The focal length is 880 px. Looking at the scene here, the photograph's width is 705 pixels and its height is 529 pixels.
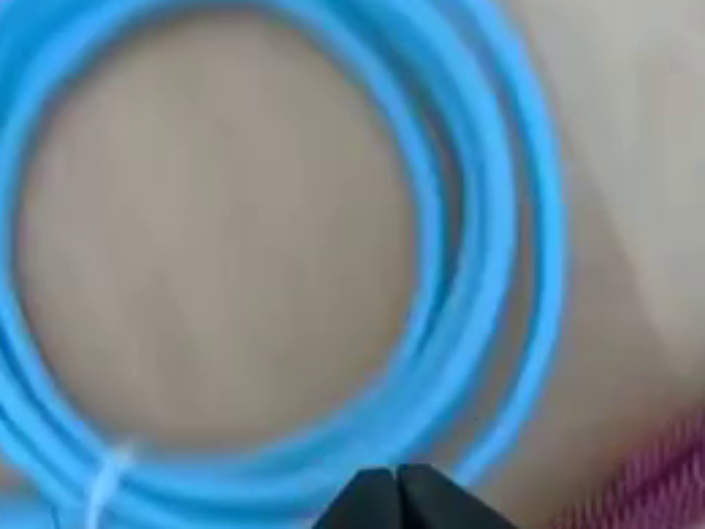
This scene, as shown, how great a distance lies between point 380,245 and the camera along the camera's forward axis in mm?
201

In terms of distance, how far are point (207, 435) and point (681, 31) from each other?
0.14m

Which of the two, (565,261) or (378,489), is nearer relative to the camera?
(378,489)

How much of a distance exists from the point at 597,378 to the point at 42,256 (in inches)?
5.24

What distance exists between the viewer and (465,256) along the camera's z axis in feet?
0.62

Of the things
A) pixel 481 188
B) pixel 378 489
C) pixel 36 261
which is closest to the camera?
pixel 378 489

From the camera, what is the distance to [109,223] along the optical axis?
209mm

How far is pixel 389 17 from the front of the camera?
0.19 metres

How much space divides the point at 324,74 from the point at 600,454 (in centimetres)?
10.5

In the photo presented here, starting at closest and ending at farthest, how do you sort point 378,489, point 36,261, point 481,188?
point 378,489, point 481,188, point 36,261

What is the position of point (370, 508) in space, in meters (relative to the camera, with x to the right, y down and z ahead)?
(0.002, 0.025, 0.089)

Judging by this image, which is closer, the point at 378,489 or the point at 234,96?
the point at 378,489

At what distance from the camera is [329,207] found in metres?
0.20

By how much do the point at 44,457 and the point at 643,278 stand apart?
0.14 metres

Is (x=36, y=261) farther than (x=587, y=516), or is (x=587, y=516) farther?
(x=36, y=261)

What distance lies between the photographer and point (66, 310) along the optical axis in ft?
0.69

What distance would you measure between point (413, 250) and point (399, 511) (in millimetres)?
116

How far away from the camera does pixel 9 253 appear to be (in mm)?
210

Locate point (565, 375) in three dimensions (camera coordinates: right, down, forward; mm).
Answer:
(47, 25, 197)

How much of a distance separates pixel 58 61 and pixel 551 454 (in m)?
0.14

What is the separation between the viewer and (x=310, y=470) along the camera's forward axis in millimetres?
196

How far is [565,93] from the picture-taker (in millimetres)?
196

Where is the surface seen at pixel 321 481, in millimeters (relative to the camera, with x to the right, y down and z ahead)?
(-7, 48, 193)
